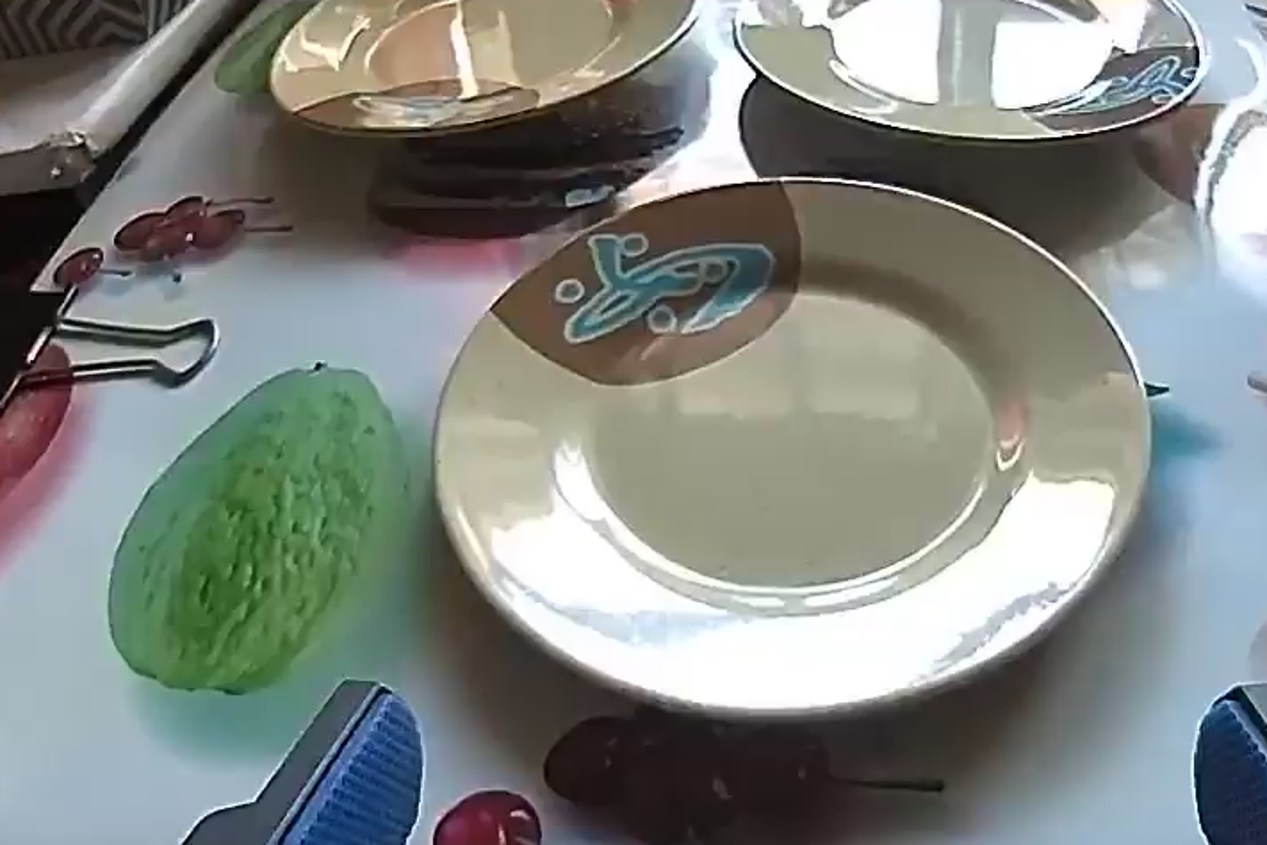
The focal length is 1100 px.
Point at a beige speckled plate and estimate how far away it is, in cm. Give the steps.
Pixel: (781, 448)
Edge pixels: (433, 448), (1148, 448)
Size in the image = 1148 - 433 = 715 px
Actual size ≈ 14.5 cm
Distance from the camera = focal length * actual size / size in the image = 1100 * 14.5 / 715 = 22.3 cm
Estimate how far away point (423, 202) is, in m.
0.297
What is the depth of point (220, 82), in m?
0.354
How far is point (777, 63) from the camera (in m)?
0.309
